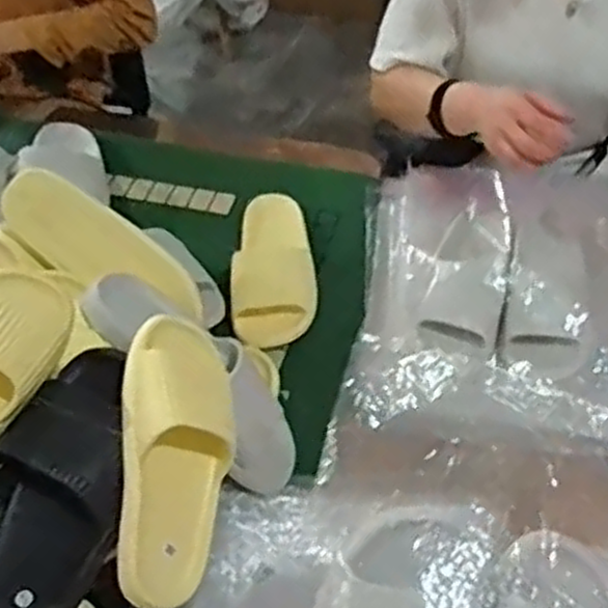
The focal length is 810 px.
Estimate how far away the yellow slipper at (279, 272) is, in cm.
101.3
